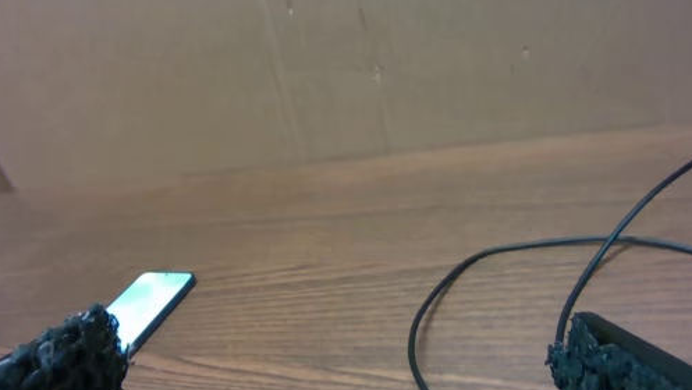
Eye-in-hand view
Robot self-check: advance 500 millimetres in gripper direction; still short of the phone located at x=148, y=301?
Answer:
No.
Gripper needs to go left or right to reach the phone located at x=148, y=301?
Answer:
Left.
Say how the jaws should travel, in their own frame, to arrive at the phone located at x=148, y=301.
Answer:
Left: 201 millimetres, down: 234 millimetres and forward: 277 millimetres.
